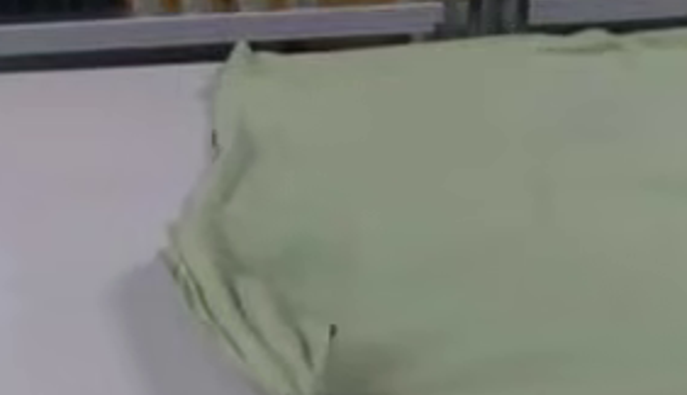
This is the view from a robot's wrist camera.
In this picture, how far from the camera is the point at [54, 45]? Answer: The z-distance from the camera to the point at [54, 45] is 107.3 centimeters.
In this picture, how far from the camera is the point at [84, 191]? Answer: The z-distance from the camera to the point at [84, 191] is 39.4 centimeters.
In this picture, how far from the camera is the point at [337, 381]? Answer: The z-distance from the camera to the point at [337, 381] is 27.1 centimeters.
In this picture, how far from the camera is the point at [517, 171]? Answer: The z-distance from the camera to the point at [517, 171] is 40.8 centimeters.
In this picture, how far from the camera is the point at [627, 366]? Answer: The z-distance from the camera to the point at [627, 366] is 26.9 centimeters.
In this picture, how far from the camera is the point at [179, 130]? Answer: The z-distance from the camera to the point at [179, 130] is 46.4 centimeters.
